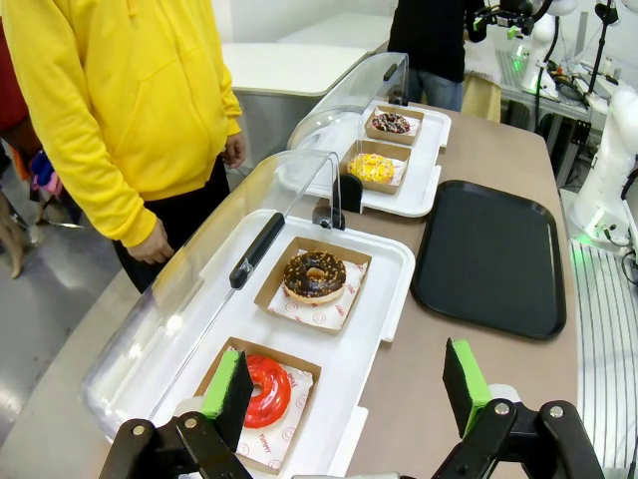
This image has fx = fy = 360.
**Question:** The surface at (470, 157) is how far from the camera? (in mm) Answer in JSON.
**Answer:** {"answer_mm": 804}

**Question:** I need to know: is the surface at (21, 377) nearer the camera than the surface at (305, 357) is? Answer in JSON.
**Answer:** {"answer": false}

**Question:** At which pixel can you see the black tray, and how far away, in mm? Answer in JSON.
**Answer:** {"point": [490, 252], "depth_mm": 588}

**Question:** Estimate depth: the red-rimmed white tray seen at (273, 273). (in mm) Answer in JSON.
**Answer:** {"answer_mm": null}

